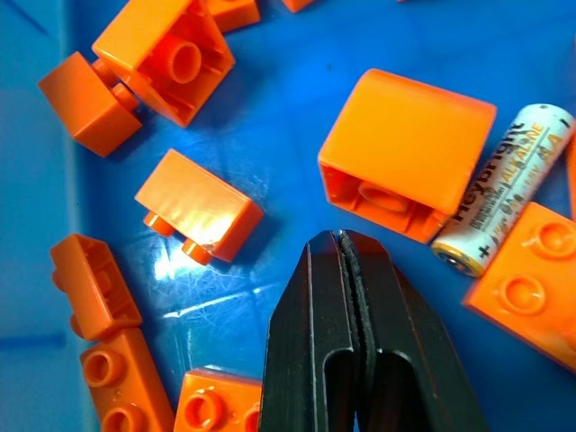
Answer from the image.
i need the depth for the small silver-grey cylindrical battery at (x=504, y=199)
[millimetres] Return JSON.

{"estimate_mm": 95}

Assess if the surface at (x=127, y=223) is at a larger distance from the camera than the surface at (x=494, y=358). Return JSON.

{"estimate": true}

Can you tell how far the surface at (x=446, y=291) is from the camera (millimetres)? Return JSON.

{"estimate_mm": 101}

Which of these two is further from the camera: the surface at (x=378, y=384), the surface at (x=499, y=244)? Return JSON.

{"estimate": "surface at (x=499, y=244)"}

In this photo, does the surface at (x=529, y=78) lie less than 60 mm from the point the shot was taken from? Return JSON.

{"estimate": false}

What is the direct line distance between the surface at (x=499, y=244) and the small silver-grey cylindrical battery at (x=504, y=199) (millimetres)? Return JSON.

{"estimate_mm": 12}

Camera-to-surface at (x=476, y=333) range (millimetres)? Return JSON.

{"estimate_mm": 97}

